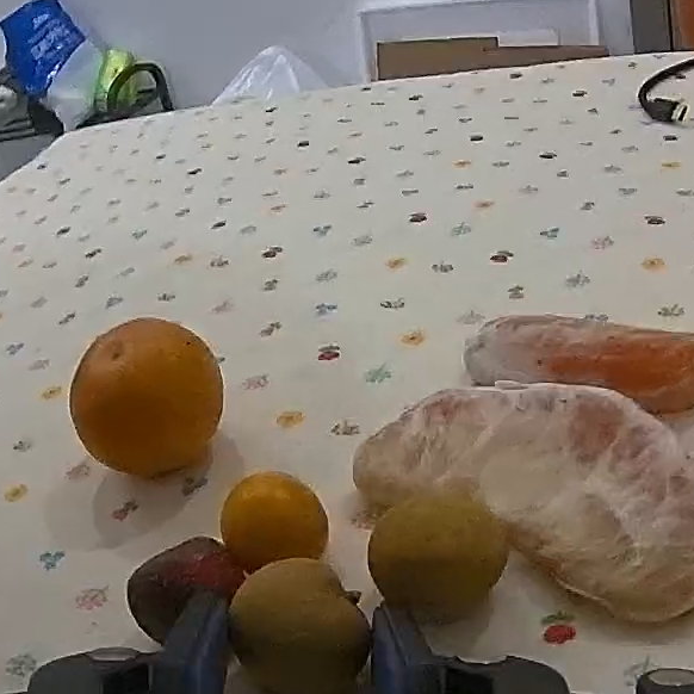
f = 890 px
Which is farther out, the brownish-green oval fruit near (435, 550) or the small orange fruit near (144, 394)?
the small orange fruit
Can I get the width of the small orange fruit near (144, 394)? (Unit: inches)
Close to 1.6 in.
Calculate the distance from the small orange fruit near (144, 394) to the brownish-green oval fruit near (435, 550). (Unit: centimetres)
Best guess: 8.7 cm.
